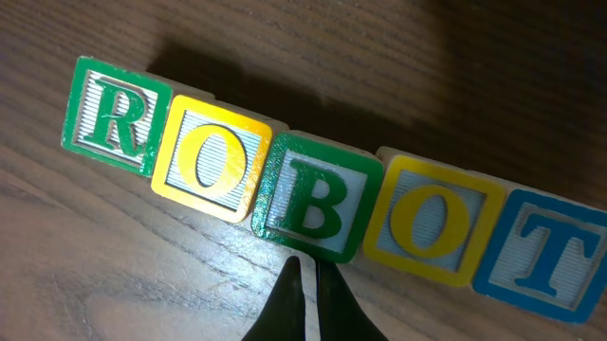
- Distance, the green cube at pixel (323, 175) to the blue-edged block at pixel (542, 269)?
- 0.060 m.
- Any idea how wide the yellow block at pixel (458, 231) is?
- 0.029 m.
- I'm wondering whether the green cube at pixel (323, 175) is less wide than 0.06 m.
- Yes.
